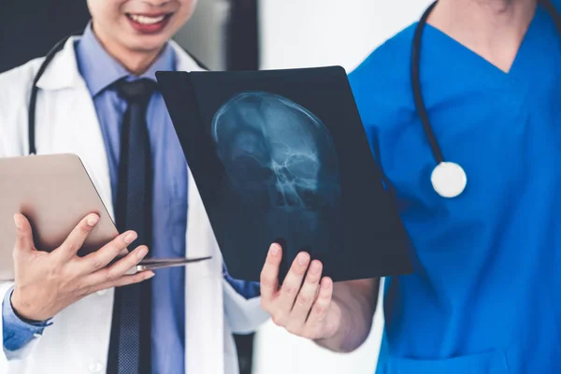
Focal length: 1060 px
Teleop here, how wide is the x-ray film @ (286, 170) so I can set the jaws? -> Roughly 26.7 centimeters.
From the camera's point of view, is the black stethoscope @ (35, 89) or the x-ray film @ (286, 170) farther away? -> The farther one is the black stethoscope.
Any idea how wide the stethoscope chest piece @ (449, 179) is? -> That'd be about 4.5 centimeters.
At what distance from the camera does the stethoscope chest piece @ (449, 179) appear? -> That's 130.3 centimeters.
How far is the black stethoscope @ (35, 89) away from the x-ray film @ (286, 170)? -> I get 40.4 centimeters.
